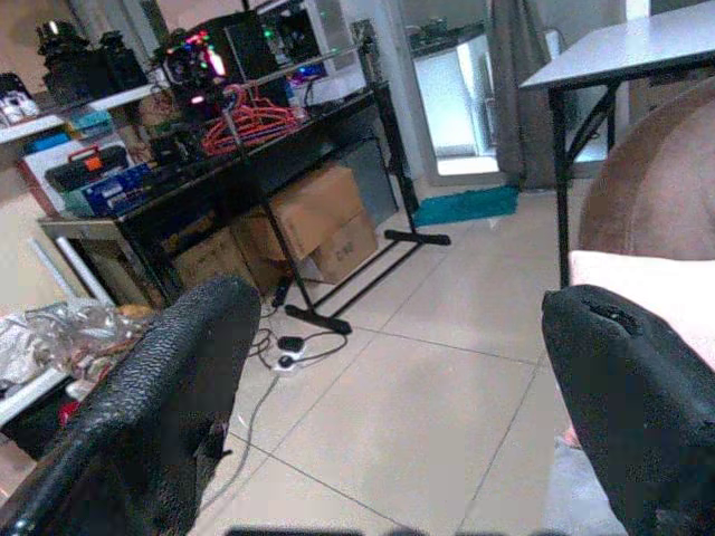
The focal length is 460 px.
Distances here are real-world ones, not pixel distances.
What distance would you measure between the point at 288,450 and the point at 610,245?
3.238ft

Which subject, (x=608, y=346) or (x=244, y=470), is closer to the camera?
(x=608, y=346)

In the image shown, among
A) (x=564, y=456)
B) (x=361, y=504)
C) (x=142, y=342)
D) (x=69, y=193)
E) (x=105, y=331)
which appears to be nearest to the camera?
(x=142, y=342)

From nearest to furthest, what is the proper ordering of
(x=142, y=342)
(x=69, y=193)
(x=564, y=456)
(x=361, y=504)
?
(x=142, y=342)
(x=564, y=456)
(x=361, y=504)
(x=69, y=193)

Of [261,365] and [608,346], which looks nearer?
[608,346]

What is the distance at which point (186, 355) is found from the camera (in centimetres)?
6.9

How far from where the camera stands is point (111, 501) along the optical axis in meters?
0.07

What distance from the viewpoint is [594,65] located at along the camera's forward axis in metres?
1.03

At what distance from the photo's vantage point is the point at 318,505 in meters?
1.09

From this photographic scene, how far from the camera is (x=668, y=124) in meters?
0.73

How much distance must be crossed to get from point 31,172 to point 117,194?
1.090ft

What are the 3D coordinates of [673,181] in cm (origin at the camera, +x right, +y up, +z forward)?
(47.6, 13.3, 69.5)

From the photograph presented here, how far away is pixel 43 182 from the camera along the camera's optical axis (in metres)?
1.60

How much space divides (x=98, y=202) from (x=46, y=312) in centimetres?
39.4

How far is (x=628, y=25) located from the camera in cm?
134.4

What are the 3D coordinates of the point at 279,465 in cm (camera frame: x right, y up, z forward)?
(-22.9, -54.0, 123.4)

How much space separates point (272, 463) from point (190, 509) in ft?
4.25

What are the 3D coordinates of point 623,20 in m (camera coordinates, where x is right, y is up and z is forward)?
(0.892, 0.848, 1.550)

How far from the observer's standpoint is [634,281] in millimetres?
613

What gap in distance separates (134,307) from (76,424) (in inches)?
62.16

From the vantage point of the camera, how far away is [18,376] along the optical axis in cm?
148.3

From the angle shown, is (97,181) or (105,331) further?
(97,181)

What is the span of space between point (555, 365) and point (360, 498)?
111.0 cm
